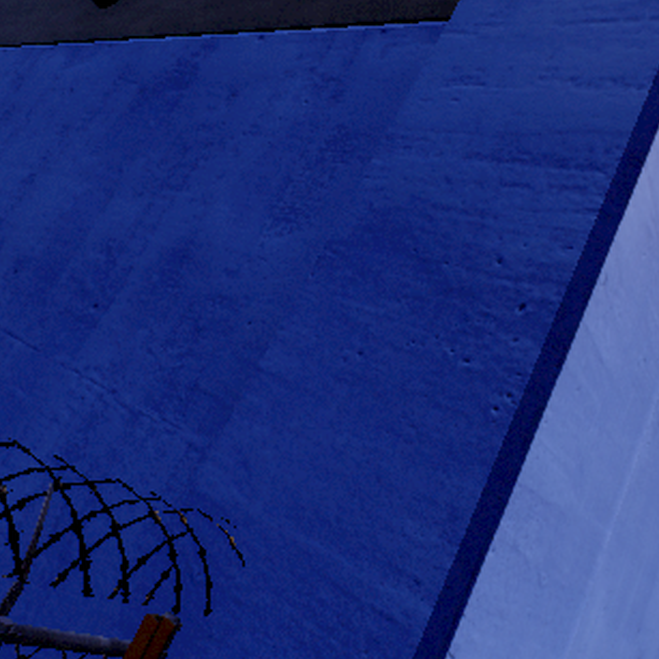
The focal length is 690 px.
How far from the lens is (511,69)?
7.53 ft

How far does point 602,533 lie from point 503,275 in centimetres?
100

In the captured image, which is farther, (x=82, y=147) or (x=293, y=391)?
(x=82, y=147)

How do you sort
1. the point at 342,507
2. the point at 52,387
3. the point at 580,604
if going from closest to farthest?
the point at 342,507 → the point at 580,604 → the point at 52,387

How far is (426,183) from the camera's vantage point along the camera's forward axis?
2.28 m

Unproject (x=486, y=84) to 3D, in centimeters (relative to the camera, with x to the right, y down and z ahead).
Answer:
(56, -87, 233)

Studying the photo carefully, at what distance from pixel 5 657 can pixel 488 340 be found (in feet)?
8.21

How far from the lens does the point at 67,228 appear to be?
4.52 meters

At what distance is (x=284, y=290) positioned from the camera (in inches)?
124

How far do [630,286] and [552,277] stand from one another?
1.13ft

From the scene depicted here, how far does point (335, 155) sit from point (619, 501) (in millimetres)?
2030

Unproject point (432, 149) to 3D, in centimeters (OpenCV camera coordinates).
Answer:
(37, -63, 233)

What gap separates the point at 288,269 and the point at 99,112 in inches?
109

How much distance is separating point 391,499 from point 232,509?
53cm

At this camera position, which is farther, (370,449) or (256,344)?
(256,344)

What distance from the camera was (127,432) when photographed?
3.30m

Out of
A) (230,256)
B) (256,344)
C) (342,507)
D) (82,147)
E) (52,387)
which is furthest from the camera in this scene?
(82,147)

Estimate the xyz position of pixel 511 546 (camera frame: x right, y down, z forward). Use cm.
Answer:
(47, 55, 180)

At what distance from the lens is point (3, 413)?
3.92m

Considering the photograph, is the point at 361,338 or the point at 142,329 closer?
the point at 361,338

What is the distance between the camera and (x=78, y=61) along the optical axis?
580 centimetres

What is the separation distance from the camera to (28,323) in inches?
166

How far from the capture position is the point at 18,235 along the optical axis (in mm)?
4845
